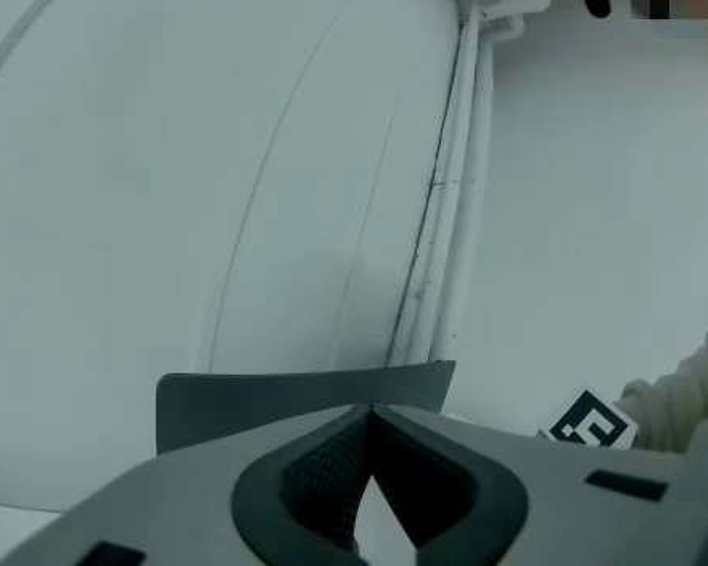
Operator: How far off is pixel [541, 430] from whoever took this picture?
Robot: 168 mm from the camera.
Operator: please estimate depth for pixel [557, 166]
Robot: Its depth is about 828 mm.
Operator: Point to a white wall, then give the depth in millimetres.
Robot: [176, 126], 284 mm
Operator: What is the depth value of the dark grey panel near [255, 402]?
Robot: I'd say 316 mm.
